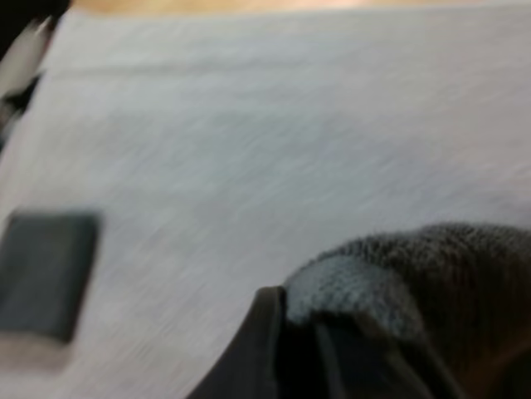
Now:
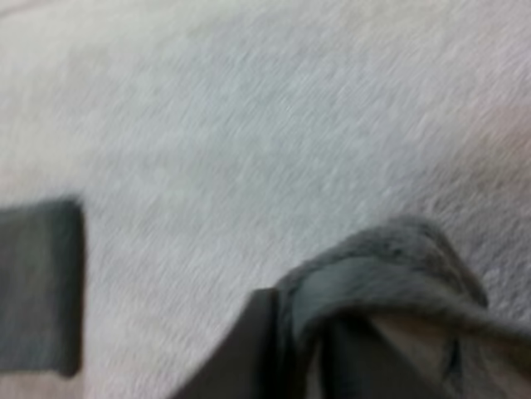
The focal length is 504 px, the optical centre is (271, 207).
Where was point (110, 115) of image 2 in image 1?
[139, 161]
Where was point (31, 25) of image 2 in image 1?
[86, 86]
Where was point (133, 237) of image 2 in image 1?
[139, 250]
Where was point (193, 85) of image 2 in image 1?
[208, 150]
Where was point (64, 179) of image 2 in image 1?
[89, 201]
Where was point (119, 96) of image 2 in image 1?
[149, 148]
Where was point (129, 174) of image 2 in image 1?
[145, 204]
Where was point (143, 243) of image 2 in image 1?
[146, 255]
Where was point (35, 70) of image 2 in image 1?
[82, 118]
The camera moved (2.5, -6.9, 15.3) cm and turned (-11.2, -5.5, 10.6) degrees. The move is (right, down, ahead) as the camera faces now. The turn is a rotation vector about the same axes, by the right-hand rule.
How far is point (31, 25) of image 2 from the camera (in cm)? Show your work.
Match in image 1: (86, 86)
Lens distortion: small
Corrected for the turn = (86, 86) rotated by (11.2, 5.5, -10.6) degrees = (101, 16)
Disparity in x = 101 - 31 = 70 px
Pixels from centre = 101 - 271 = -170 px
Depth = (focal length * move right - pixels from centre * move ahead) / disparity = (504 * 2.5 - (-170) * 15.3) / 70 = (1260 - (-2601)) / 70 = 3861 / 70 = 55.2 cm
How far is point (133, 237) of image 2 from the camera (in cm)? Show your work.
Match in image 1: (139, 250)
Lens distortion: small
Corrected for the turn = (139, 250) rotated by (11.2, 5.5, -10.6) degrees = (191, 170)
Disparity in y = 170 - 237 = -67 px
Pixels from centre = 170 - 207 = -37 px
Depth = (focal length * move down - pixels from centre * move ahead) / disparity = (504 * (-6.9) - (-37) * 15.3) / (-67) = (-3477.6 - (-566.1)) / (-67) = -2911.5 / (-67) = 43.5 cm
